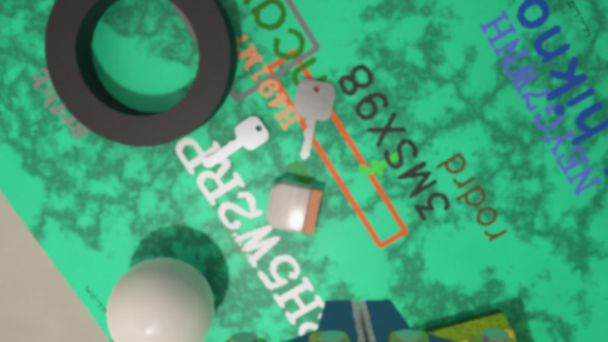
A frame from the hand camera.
est. distance the ball at x=159, y=311 to the key at x=312, y=107:
156 mm
distance camera to the plug at x=293, y=206:
385 mm
pixel x=154, y=149 distance from viewpoint:
398 mm
the key at x=312, y=107 range from camera:
382 mm
viewer distance to the ball at x=159, y=311:
352 mm
distance camera to pixel x=237, y=152:
395 mm
closer: pixel x=492, y=51 or pixel x=14, y=315:
Pixel x=492, y=51
